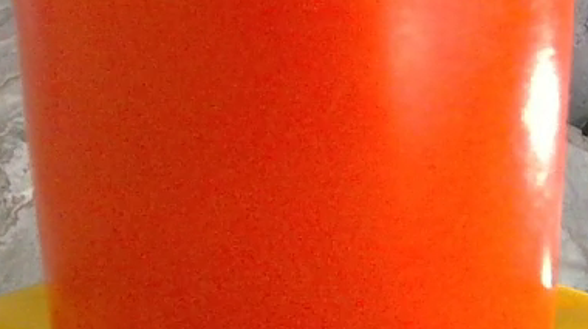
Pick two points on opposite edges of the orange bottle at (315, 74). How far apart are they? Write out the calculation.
Real size ≈ 4.9 cm
Edges: (23, 74), (567, 74)
Size in the image = 567 - 23 = 544 px
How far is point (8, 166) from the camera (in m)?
0.406
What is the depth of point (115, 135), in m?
0.050
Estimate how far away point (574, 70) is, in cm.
71.1
